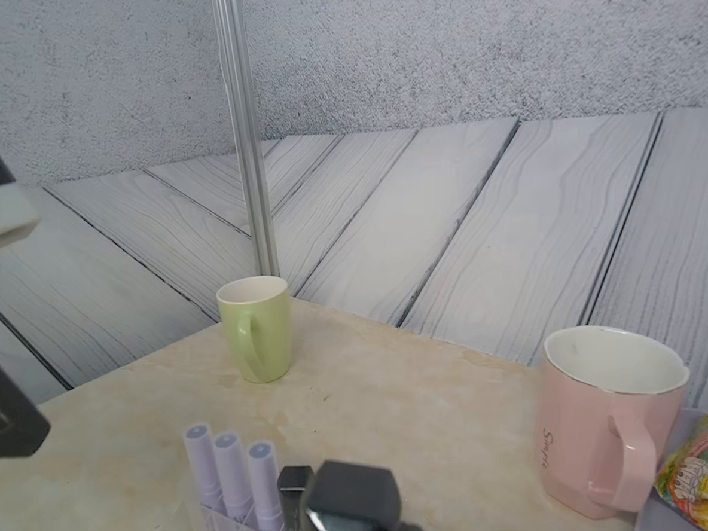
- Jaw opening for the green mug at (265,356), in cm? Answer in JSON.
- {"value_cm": 7.1}
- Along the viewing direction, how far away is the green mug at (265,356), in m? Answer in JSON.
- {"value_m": 0.440}
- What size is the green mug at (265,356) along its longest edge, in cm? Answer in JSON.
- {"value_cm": 11.5}
